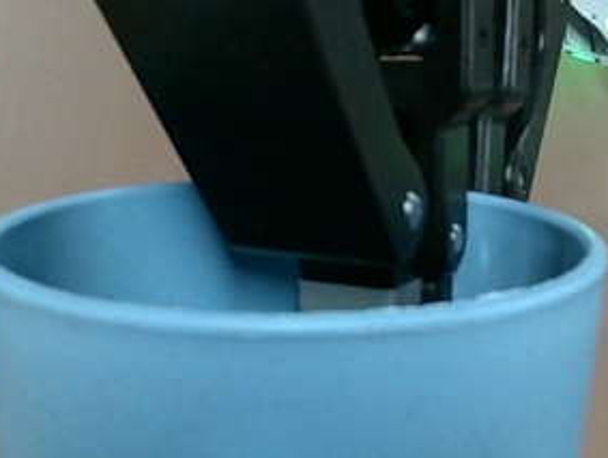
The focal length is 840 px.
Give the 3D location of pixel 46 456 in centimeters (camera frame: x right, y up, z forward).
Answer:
(-2.7, -2.4, 9.1)

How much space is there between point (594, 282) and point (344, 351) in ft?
0.106

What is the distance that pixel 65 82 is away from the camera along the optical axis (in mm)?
688

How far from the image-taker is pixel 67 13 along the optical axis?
2.372ft

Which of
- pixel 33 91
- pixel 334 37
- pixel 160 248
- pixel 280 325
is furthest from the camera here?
pixel 33 91

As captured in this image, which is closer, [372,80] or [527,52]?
[372,80]

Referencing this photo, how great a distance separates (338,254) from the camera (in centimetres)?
12.8

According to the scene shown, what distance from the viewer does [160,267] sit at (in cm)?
13.6

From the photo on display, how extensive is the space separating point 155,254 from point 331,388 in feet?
0.197

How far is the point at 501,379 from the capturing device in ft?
0.285

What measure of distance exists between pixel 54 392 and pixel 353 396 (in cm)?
3.1

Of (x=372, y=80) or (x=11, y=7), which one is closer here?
(x=372, y=80)

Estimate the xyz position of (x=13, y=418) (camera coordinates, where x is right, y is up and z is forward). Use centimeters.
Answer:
(-3.2, -2.1, 9.3)

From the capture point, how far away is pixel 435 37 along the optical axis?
12.7cm

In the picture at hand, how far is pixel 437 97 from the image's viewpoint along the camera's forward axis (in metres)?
0.128

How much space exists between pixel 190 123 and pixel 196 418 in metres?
0.054

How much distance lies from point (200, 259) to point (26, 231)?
0.034m

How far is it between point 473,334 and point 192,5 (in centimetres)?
5.6

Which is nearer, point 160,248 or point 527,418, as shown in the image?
point 527,418

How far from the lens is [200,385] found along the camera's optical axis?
8.2 cm

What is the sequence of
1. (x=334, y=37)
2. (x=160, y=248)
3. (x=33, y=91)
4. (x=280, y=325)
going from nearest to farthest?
(x=280, y=325) → (x=334, y=37) → (x=160, y=248) → (x=33, y=91)

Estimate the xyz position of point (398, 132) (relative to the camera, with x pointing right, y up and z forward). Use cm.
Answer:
(1.4, 1.4, 12.0)

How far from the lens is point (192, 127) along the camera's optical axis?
0.124m
